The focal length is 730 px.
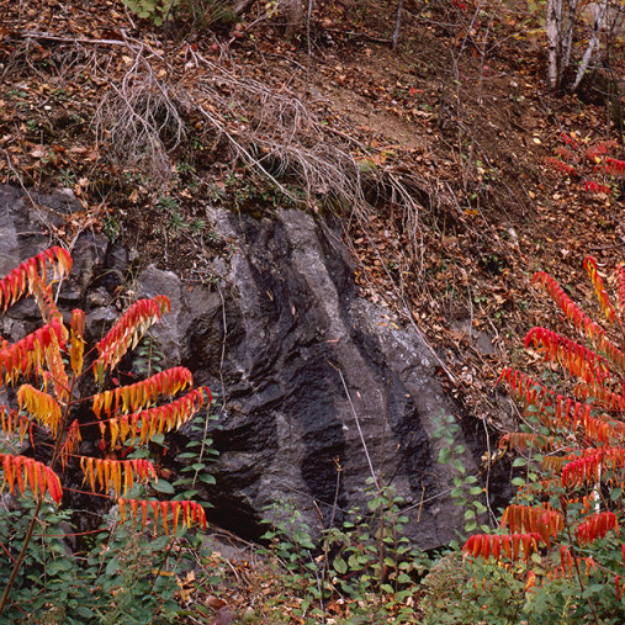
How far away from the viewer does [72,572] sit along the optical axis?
12.6 ft

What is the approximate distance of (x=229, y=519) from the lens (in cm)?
587

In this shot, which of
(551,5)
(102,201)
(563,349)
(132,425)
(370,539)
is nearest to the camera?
(132,425)

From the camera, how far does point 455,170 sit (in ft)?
28.9

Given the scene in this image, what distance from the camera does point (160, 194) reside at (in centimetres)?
696

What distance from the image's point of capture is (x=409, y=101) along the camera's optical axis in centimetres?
961

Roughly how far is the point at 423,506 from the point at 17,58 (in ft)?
19.4

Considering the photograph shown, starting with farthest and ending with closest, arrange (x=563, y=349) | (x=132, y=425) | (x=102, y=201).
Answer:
(x=102, y=201) → (x=563, y=349) → (x=132, y=425)

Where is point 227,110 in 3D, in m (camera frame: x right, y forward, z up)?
(-0.90, 7.79, 2.12)

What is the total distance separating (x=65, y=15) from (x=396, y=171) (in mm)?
4025

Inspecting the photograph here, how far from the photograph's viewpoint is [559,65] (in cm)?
1130

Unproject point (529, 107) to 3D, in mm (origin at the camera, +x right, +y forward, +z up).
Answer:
(3149, 10884, 2962)

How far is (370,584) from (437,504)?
4.28ft

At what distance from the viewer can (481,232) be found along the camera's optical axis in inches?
332

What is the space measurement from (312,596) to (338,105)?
20.0 ft

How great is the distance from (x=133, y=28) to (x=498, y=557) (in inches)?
281

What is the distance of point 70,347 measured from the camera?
9.99 feet

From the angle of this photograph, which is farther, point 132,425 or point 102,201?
point 102,201

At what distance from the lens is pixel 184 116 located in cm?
748

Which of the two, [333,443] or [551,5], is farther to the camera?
[551,5]

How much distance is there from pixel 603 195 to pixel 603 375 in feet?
22.2

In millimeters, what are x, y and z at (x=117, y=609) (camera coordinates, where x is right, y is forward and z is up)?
(-951, 3428, -1449)

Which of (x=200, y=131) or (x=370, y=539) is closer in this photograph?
(x=370, y=539)
